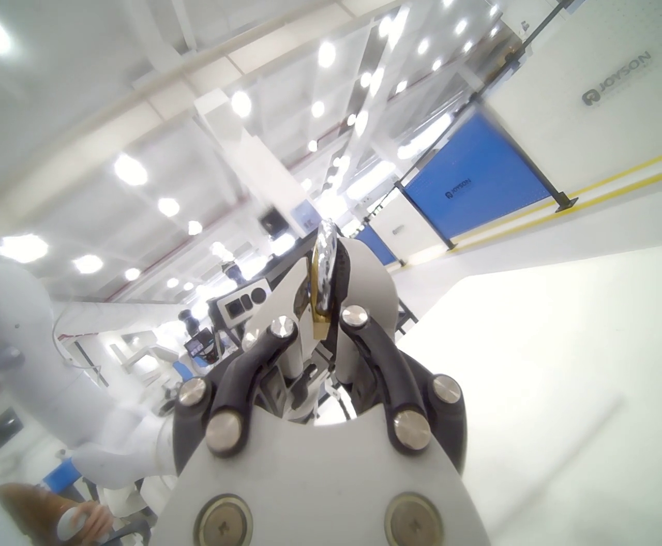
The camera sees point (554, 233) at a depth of 167cm.
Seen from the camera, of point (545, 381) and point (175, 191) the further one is point (175, 191).
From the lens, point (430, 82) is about 528cm away.
